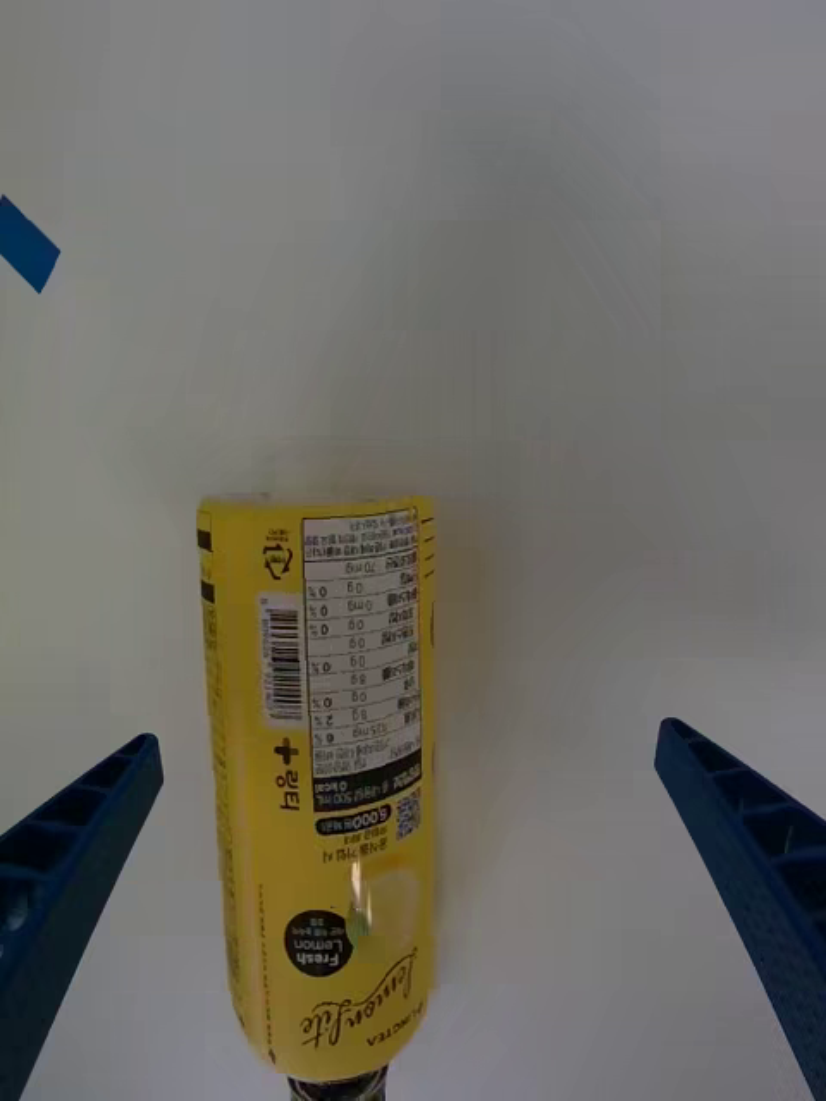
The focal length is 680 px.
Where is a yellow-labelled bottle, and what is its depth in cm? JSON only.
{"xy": [319, 659], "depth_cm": 15.9}
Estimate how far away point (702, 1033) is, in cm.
20.0
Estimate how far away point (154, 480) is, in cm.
24.0
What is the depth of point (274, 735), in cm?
16.3
